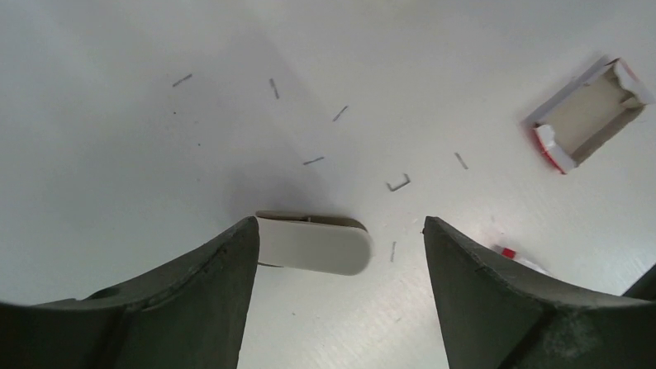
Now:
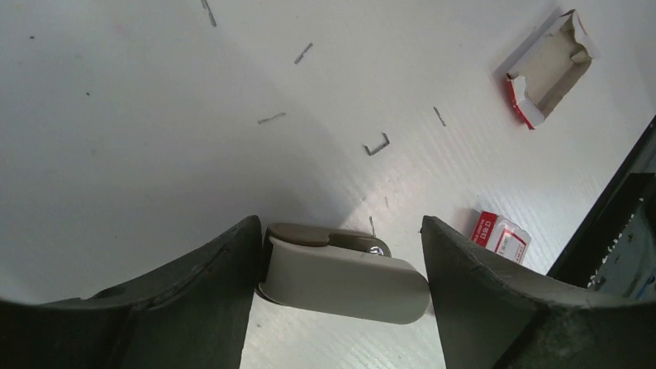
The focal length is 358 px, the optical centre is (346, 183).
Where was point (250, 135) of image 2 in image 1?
[296, 173]
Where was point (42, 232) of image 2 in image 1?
[165, 228]
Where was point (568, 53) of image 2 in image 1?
[617, 99]
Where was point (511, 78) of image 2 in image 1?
[537, 126]
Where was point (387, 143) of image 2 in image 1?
[408, 182]
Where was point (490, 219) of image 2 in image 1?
[510, 255]
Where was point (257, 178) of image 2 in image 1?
[299, 204]
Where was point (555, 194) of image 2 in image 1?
[601, 240]
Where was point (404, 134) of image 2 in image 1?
[425, 175]
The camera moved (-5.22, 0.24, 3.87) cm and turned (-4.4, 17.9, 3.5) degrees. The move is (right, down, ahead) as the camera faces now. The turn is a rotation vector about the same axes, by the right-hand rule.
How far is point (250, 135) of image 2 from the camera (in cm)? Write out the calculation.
Match in image 1: (296, 173)
Lens distortion: small
Without the rotation = (296, 173) rotated by (4.4, -17.9, -3.5) degrees = (170, 150)
Parallax in x = 170 - 250 = -80 px
Pixels from centre = 170 - 346 = -176 px
Depth = (focal length * move right - pixels from centre * move ahead) / parallax = (358 * (-5.22) - (-176) * 3.87) / (-80) = (-1868.76 - (-681.12)) / (-80) = -1187.64 / (-80) = 14.8 cm
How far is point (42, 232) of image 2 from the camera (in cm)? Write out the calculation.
Match in image 1: (165, 228)
Lens distortion: small
Without the rotation = (165, 228) rotated by (4.4, -17.9, -3.5) degrees = (-2, 225)
Parallax in x = -2 - 42 = -44 px
Pixels from centre = -2 - 346 = -348 px
Depth = (focal length * move right - pixels from centre * move ahead) / parallax = (358 * (-5.22) - (-348) * 3.87) / (-44) = (-1868.76 - (-1346.76)) / (-44) = -522 / (-44) = 11.9 cm
